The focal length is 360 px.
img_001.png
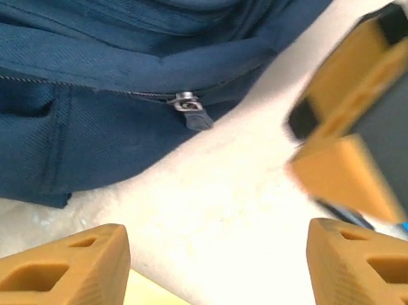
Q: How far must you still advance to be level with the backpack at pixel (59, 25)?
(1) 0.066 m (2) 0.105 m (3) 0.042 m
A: 1
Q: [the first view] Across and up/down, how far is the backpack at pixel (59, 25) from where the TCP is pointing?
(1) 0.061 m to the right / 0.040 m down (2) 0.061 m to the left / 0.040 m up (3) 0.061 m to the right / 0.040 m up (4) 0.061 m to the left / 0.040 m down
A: 2
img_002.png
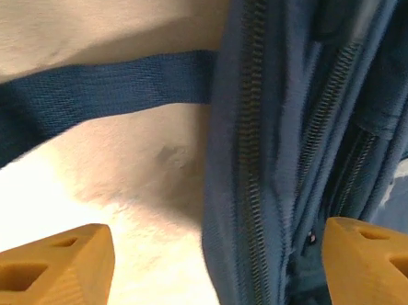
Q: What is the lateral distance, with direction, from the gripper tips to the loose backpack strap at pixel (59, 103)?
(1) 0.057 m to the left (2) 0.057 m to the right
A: 1
